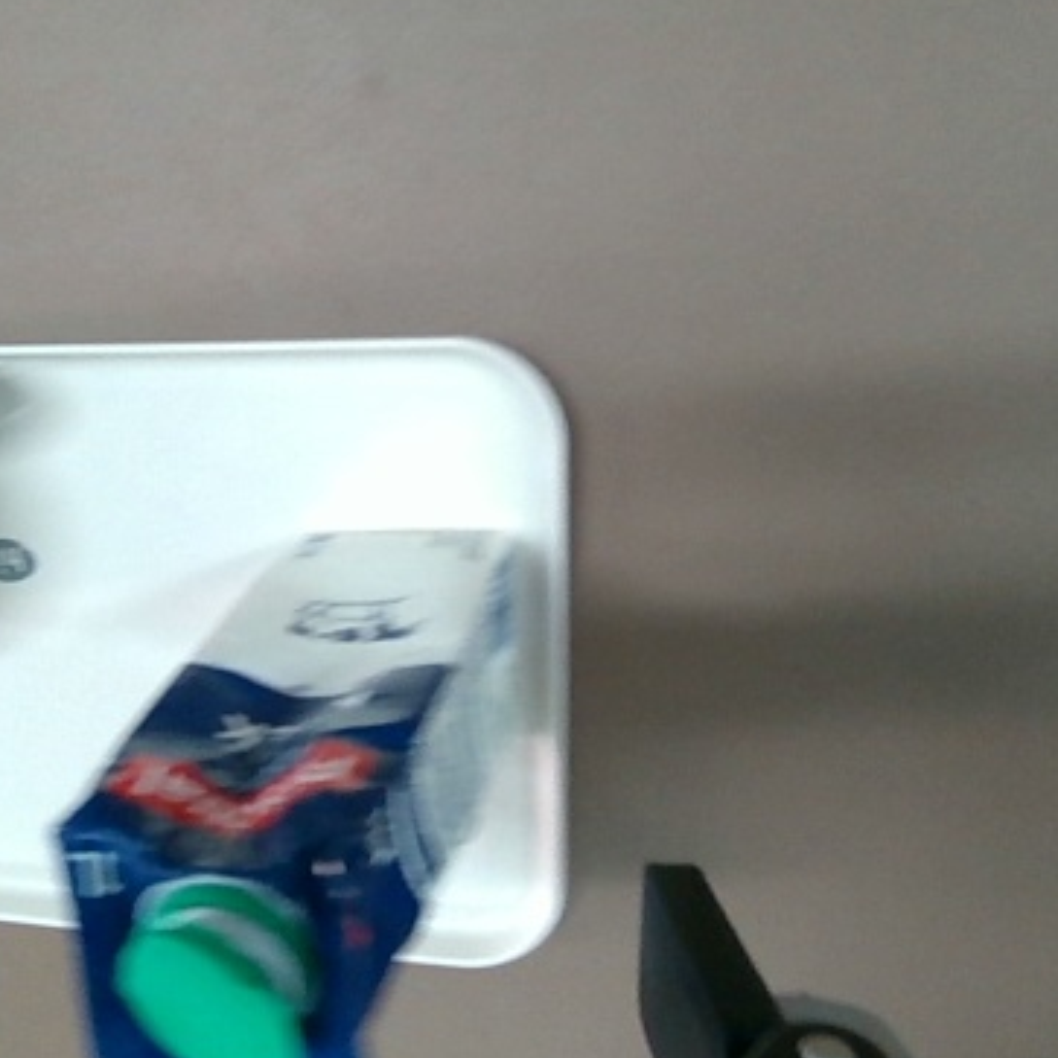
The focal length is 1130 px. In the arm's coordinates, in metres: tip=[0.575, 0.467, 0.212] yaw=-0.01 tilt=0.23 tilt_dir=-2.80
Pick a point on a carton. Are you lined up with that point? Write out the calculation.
Carton: pixel (284, 858)
Spot straight below the gripper: (465, 602)
Offset right in the picture ≈ -0.015 m
Offset up in the picture ≈ -0.012 m
Picture right, in the arm's axes = (cos(yaw), sin(yaw)) = (cos(-0.01), sin(-0.01)) = (1.000, -0.010)
Picture up, in the arm's axes = (-sin(yaw), cos(yaw)) = (0.010, 1.000)
Move = offset right × picture right + offset up × picture up = -0.015 × (1.000, -0.010) + (-0.012) × (0.010, 1.000) = (-0.015, -0.012) m
Target = tip + move = (0.575, 0.467) + (-0.015, -0.012) = (0.560, 0.455) m
Distance to move = √((-0.015)² + (-0.012)²) = 0.019 m
Lined up (within 0.02 m)? 0.019 < 0.02, so yes
